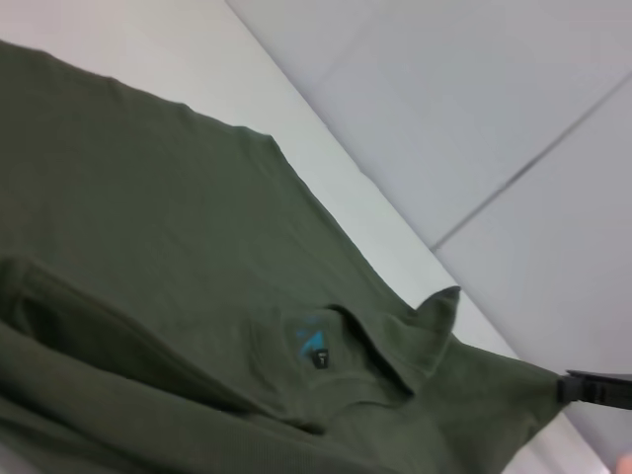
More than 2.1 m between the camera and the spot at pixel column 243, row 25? no
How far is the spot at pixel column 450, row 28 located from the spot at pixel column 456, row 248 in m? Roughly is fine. 0.36
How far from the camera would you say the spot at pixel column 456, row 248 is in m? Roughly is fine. 0.97
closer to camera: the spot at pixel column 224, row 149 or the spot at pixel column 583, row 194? spot at pixel column 224, row 149
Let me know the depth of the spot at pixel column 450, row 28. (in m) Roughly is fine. 1.00
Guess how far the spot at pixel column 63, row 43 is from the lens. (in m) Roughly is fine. 0.50
